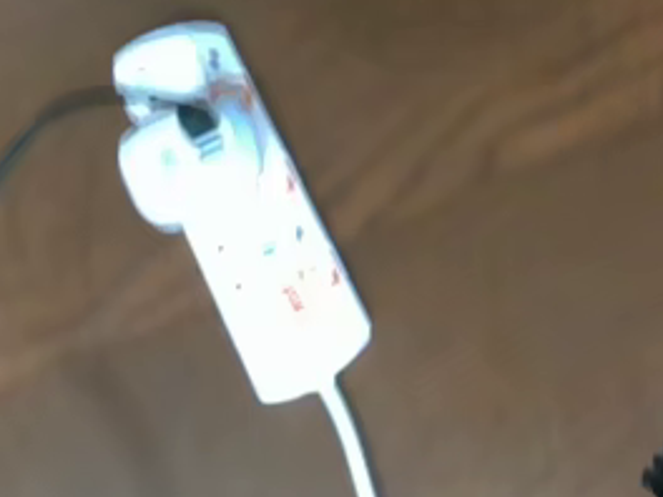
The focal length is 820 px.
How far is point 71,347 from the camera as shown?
1.420 ft

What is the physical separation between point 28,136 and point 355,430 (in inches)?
9.68

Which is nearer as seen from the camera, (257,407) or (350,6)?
(257,407)

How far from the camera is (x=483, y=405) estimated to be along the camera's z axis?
0.432 meters

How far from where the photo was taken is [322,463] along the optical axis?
1.393 feet

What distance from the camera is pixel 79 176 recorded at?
0.451 metres

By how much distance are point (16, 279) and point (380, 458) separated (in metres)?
0.219

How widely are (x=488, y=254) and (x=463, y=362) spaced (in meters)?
0.059

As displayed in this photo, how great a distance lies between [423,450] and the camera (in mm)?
427

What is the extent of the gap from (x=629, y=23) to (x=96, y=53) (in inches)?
11.95

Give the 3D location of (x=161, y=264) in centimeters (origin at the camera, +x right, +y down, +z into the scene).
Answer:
(-9.4, 0.9, 44.2)

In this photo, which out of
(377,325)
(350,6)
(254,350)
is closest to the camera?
(254,350)

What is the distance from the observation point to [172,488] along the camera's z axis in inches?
16.58

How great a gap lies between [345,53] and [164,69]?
0.347ft

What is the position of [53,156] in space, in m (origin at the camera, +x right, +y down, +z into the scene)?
(-0.160, -0.053, 0.452)

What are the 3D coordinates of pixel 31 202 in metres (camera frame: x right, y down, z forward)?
(-0.171, -0.026, 0.447)

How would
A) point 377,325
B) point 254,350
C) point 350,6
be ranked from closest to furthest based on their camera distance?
point 254,350 → point 377,325 → point 350,6

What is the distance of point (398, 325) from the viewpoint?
1.440 ft

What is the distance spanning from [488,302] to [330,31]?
17.6cm

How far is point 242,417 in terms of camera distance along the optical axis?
42.8cm

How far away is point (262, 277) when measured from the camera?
0.414 meters

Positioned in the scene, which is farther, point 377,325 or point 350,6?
point 350,6
